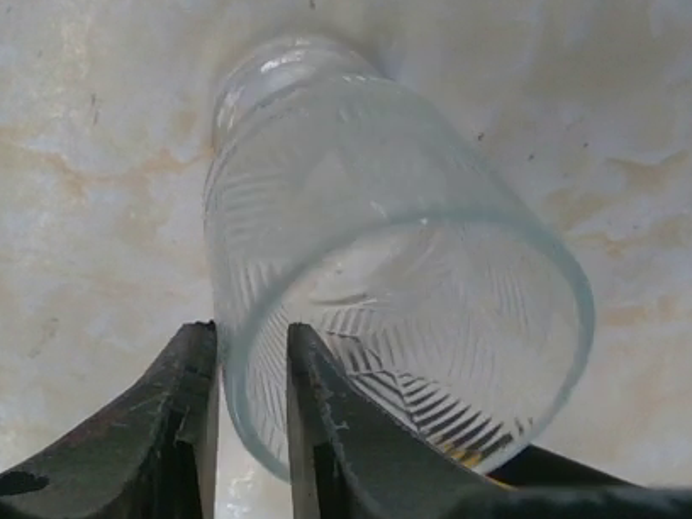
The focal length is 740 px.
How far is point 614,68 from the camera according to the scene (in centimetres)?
23.8

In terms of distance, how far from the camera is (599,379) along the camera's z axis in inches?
11.62

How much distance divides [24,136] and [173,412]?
15.6 centimetres

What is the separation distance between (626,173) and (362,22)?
0.105m

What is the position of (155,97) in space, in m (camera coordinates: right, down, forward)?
(-0.058, -0.049, 0.217)

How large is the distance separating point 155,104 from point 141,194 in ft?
0.099

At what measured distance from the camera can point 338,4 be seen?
0.215m

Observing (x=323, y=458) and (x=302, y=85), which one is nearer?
(x=323, y=458)

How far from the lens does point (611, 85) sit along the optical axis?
24.1 centimetres

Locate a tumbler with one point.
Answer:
(399, 246)

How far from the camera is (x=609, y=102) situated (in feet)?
0.798

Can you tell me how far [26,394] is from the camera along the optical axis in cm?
25.7

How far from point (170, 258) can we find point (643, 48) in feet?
0.543

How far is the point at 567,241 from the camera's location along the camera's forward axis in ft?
0.868

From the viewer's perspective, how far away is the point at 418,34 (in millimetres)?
223

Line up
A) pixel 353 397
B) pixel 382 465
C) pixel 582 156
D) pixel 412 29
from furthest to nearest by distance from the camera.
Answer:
pixel 582 156 → pixel 412 29 → pixel 353 397 → pixel 382 465

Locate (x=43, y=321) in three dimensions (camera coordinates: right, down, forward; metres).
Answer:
(-0.105, 0.022, 0.245)
